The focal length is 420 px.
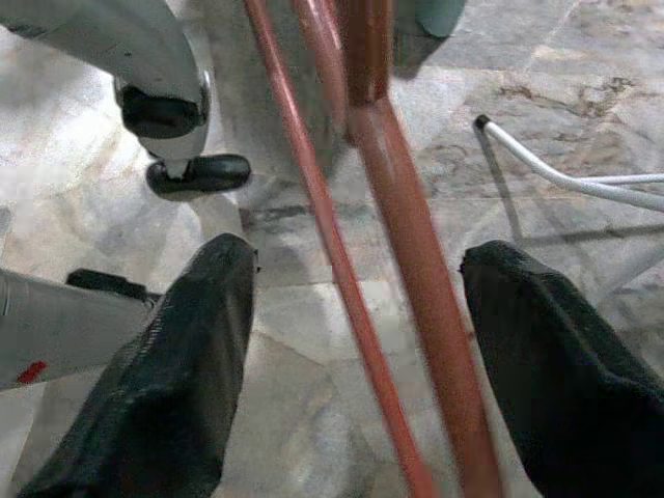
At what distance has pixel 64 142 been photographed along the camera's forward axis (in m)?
0.83

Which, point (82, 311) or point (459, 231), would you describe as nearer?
point (82, 311)

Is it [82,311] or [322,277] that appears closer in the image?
[82,311]

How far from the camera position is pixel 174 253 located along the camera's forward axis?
2.633ft

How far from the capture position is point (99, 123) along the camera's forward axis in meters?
0.84

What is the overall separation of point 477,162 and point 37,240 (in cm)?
89.7

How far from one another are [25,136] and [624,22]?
54.99 inches

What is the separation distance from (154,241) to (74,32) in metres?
0.56

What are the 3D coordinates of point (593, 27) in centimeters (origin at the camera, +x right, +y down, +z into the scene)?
(65.4, -54.0, 103.3)

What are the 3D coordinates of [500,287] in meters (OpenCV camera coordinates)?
(0.034, 0.008, 0.083)

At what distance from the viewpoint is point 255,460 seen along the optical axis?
0.77 meters

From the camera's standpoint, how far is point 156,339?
2.46 inches

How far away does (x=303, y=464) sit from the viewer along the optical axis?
784 mm

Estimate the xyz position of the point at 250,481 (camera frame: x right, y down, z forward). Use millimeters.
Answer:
(-143, 430, 768)

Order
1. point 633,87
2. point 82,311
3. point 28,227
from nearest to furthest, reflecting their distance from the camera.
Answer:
point 82,311
point 28,227
point 633,87

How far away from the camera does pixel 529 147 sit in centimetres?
95.3

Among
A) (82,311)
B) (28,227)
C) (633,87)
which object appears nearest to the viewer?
(82,311)

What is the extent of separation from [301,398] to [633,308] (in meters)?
0.76

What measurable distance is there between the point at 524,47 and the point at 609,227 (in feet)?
1.53

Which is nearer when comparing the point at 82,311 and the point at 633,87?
the point at 82,311

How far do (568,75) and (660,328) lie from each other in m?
0.62

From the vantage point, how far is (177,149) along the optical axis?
1.802 feet

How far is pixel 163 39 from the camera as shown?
0.36 m
